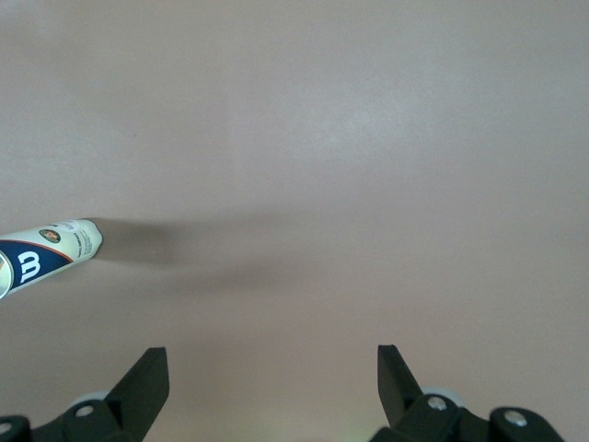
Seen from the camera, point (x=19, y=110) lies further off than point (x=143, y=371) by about 17.8 inches.
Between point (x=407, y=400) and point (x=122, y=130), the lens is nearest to point (x=407, y=400).
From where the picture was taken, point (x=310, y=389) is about 26.4 inches away.
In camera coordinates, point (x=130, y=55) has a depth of 22.4 inches.
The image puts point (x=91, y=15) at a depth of 22.0 inches.
